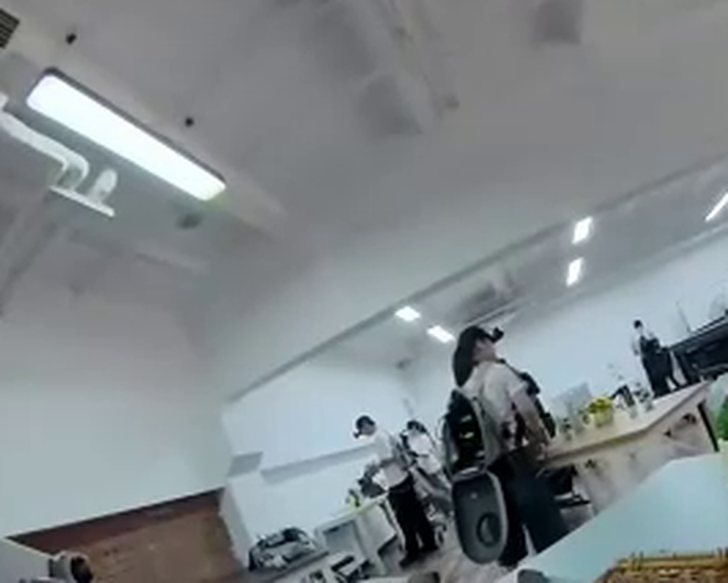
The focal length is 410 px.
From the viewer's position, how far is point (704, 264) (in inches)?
161.43

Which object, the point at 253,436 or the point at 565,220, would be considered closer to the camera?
the point at 565,220

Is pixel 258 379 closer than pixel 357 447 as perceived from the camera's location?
Yes

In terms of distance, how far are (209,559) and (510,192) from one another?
3579 mm

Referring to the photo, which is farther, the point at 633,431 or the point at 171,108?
the point at 171,108

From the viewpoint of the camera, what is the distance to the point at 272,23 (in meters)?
2.283

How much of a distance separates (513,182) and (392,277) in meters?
1.134

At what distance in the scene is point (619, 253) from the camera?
465.0 centimetres

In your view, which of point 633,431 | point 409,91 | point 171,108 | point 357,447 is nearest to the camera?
point 633,431

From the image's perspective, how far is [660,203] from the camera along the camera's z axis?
4.323 m

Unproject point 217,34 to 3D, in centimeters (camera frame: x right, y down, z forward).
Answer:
(-85.1, -141.4, 222.6)

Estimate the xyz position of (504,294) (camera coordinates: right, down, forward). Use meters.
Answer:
(1.808, 0.002, 5.187)

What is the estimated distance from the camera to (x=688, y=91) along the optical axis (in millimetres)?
2507

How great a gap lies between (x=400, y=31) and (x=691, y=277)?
14.518 feet

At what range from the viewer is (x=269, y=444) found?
153.60 inches

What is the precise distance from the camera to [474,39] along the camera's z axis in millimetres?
2834

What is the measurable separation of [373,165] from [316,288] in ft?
3.566

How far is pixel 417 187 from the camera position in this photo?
3.205 m

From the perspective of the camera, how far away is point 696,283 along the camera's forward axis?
4.117 meters

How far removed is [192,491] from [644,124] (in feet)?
14.441

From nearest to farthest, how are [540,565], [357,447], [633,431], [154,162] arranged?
[540,565], [633,431], [154,162], [357,447]

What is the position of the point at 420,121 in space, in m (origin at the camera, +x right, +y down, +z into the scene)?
(0.386, -1.316, 3.165)

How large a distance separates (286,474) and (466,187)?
10.238ft
